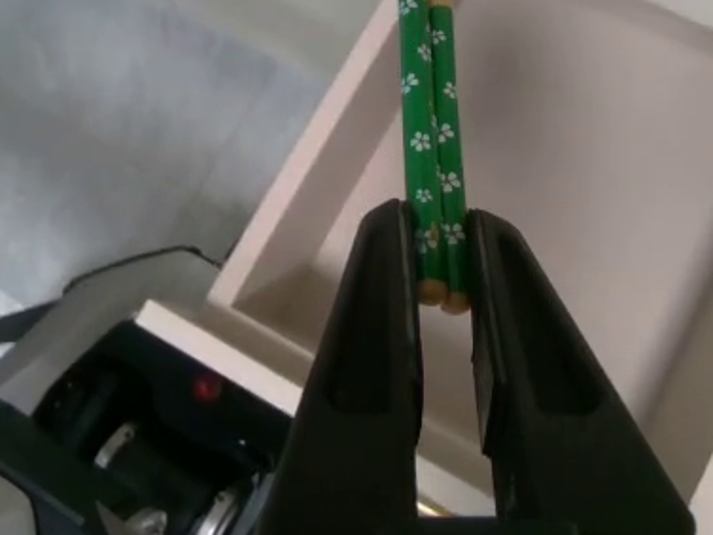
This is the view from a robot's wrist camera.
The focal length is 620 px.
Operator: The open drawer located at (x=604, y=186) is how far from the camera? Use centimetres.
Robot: Approximately 55.2 cm
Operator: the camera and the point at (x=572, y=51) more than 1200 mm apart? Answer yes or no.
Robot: No
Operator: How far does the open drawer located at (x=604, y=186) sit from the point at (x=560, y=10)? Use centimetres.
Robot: Approximately 18.0 cm
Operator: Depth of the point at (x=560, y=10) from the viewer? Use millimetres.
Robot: Approximately 580 mm
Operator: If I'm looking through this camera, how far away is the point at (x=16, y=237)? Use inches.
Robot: Approximately 42.1 in
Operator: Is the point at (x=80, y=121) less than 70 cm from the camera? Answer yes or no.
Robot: No
